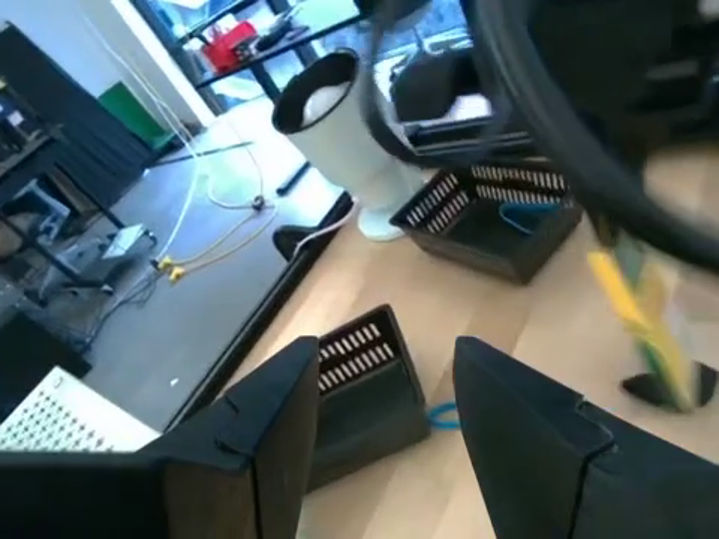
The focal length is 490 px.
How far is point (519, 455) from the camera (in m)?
0.07
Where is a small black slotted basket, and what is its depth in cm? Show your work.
Pixel: (370, 391)
Endpoints: (326, 335), (375, 460)
Apparent size = sqrt((375 - 326)^2 + (460 - 335)^2) = 134 px
True size: about 10.8 cm
Depth = focal length * true size / apparent size = 490 * 10.8 / 134 = 39.5 cm
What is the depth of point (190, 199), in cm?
378.0
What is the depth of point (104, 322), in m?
2.98
